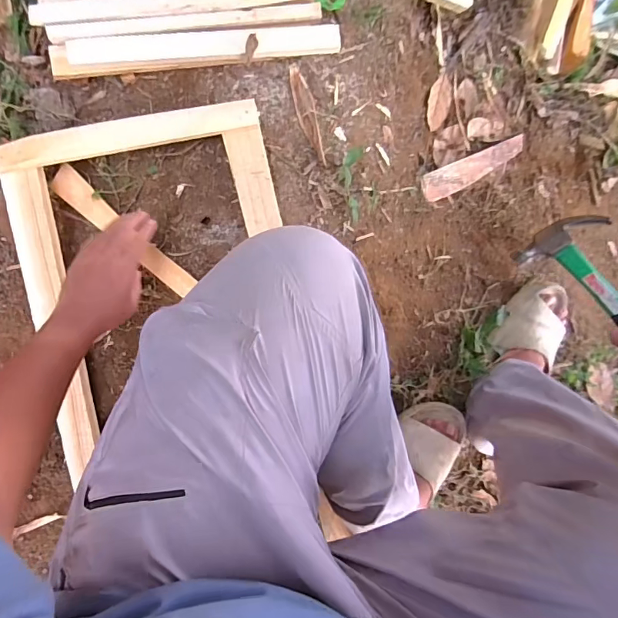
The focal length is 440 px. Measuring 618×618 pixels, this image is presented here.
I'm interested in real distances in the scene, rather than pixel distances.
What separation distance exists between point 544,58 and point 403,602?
3.473ft

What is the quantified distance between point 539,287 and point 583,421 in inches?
15.06

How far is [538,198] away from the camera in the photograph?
100.7cm

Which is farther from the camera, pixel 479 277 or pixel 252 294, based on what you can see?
pixel 479 277

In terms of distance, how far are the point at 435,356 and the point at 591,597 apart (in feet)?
1.60

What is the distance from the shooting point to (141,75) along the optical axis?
67.8 cm

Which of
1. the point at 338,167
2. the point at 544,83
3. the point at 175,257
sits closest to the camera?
the point at 175,257

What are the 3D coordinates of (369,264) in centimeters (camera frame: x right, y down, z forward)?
(9.8, -7.5, 77.9)

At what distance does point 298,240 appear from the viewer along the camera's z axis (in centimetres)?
39.7

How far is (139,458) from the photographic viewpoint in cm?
36.3

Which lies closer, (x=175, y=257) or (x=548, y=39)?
(x=175, y=257)

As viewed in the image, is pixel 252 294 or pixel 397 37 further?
pixel 397 37

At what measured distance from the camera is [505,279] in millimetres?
932

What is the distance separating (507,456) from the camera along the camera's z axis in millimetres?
577

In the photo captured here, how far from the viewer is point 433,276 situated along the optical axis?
2.897 feet

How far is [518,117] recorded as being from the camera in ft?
3.24

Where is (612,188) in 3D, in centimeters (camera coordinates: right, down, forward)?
(69.3, -27.5, 113.0)

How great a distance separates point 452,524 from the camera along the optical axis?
0.45m

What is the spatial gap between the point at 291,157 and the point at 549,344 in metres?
0.57

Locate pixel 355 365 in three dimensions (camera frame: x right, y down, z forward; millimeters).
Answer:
(41, 55, 424)

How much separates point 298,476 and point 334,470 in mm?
136

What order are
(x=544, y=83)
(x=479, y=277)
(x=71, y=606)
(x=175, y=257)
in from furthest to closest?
(x=544, y=83) > (x=479, y=277) > (x=175, y=257) > (x=71, y=606)

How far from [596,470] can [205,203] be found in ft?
1.91
